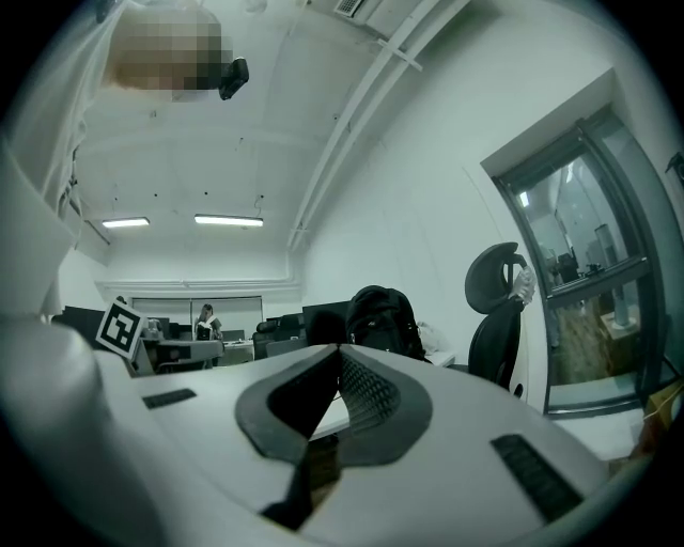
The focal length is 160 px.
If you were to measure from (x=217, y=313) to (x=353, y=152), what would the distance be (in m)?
4.163

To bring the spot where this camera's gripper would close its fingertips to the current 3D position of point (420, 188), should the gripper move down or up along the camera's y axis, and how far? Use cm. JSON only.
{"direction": "up", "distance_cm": 68.3}

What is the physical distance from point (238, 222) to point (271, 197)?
80.5cm

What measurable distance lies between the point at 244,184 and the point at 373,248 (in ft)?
8.027

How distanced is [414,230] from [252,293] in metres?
3.570

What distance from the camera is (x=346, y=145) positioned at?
1.468 meters

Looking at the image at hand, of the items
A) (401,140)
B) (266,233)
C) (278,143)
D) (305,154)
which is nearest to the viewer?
(401,140)

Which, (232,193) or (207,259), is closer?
(232,193)

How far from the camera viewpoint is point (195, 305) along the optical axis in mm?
2967

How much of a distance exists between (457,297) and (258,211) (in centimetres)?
354.7

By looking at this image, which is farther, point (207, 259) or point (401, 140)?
point (207, 259)

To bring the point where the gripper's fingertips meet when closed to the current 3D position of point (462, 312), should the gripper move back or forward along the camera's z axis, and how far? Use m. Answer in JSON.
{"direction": "forward", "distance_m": 0.753}

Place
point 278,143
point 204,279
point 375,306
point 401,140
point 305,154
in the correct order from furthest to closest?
point 204,279 → point 305,154 → point 278,143 → point 401,140 → point 375,306

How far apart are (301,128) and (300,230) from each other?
173.4 cm

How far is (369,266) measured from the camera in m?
1.688

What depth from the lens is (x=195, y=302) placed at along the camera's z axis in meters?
2.978

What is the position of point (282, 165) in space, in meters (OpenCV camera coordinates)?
(-0.926, -1.646, 2.163)

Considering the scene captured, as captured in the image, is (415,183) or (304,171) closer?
(415,183)

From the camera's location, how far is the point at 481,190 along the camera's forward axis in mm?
689

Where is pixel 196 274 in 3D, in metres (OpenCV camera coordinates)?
(-3.222, 0.070, 2.842)

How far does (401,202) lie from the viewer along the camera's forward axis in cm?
127.3

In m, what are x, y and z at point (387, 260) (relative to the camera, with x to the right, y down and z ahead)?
(0.415, -0.099, 1.453)

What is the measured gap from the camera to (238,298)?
3.405 metres

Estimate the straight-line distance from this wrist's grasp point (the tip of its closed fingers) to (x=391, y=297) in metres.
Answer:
0.611

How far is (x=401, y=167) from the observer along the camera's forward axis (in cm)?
122.9

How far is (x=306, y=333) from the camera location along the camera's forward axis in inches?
37.86

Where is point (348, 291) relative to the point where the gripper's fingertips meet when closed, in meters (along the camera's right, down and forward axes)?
(0.092, 0.206, 1.937)
